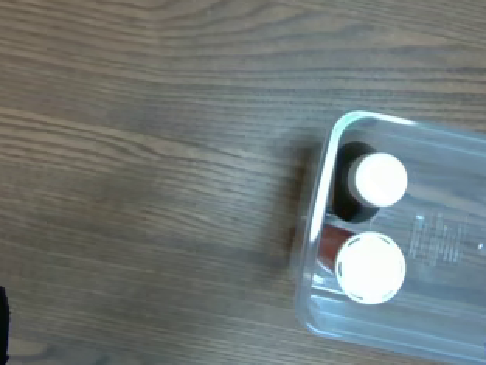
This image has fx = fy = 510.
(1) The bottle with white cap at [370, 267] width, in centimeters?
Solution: 3.4 cm
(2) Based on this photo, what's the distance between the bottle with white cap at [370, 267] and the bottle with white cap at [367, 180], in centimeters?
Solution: 5.1 cm
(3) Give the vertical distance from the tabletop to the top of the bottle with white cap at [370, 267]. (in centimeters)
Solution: 14.3 cm
